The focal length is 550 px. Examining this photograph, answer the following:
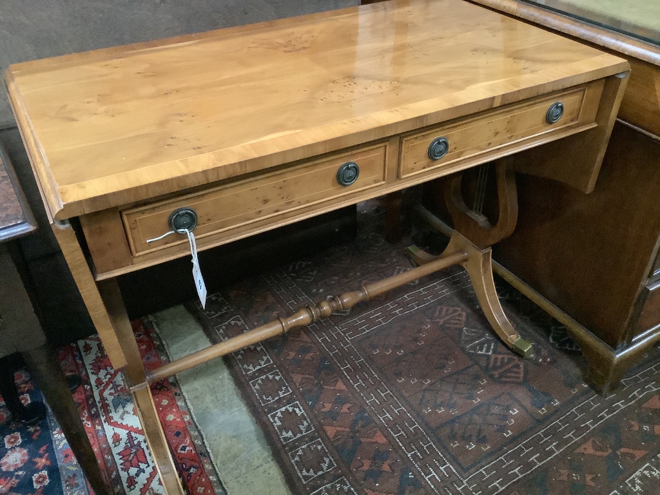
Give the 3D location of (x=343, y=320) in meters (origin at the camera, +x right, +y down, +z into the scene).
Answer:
(0.04, 0.24, 1.83)

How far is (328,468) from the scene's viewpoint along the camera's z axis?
1.39 m

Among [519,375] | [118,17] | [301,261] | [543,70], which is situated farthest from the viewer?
[301,261]

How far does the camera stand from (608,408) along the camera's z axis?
1.54 metres

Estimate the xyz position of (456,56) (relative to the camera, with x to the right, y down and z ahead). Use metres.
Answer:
(0.28, -0.42, 1.20)

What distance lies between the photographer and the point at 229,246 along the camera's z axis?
185 centimetres

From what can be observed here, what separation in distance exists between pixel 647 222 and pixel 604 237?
14 cm

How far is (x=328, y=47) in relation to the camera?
4.10ft

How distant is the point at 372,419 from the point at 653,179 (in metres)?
0.93

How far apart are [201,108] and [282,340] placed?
94 cm

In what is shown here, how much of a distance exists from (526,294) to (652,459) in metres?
0.56

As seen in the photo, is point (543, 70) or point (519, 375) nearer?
point (543, 70)

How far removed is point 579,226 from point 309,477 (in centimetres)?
99

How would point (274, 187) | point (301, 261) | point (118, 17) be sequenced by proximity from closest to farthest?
point (274, 187), point (118, 17), point (301, 261)

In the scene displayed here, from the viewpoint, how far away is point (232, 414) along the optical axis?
5.03ft

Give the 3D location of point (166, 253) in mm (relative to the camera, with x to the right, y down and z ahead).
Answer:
(-278, 10, 930)

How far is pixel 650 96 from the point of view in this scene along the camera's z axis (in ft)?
3.93

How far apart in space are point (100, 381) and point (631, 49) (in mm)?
1640

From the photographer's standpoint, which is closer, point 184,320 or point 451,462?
point 451,462

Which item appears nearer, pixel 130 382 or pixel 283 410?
pixel 130 382

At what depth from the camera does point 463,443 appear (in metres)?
1.45

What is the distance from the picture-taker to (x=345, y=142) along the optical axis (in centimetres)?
94

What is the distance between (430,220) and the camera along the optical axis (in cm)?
208
